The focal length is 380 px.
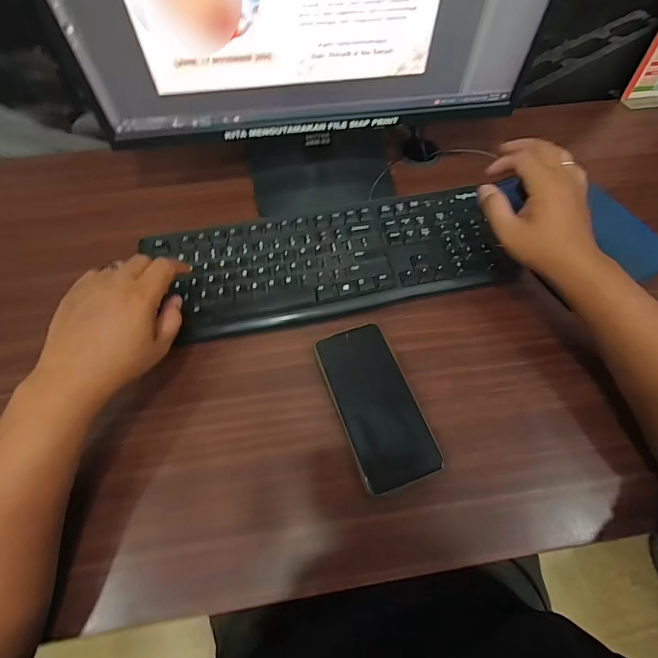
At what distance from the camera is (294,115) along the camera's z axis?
1.488 feet

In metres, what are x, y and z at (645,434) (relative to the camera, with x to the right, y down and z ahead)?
(0.295, 0.098, 0.356)

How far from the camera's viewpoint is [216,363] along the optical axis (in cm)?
40.4

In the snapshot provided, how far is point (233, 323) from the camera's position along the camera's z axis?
0.418m

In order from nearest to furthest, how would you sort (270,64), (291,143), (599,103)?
(270,64) < (291,143) < (599,103)

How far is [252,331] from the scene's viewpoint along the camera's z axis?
41.8cm

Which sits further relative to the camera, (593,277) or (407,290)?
(407,290)

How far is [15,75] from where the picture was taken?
1.628 ft

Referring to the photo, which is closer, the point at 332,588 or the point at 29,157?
the point at 332,588

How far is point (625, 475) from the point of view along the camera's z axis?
0.356m

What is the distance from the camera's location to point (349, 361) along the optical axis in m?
0.397

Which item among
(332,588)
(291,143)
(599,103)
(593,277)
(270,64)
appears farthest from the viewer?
(599,103)

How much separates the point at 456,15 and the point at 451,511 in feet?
1.588

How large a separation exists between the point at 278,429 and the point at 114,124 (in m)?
0.384

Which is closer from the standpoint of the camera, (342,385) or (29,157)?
(342,385)

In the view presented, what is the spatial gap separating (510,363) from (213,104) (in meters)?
0.439

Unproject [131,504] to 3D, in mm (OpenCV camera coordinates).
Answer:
(-179, 159, 346)

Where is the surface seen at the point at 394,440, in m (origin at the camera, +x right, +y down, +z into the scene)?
(0.061, 0.105, 0.361)

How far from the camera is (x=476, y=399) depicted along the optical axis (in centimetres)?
38.9

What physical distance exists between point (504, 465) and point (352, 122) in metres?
0.422

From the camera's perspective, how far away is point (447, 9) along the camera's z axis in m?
0.387

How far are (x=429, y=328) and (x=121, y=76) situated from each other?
41.7 cm

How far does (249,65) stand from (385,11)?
14.8cm
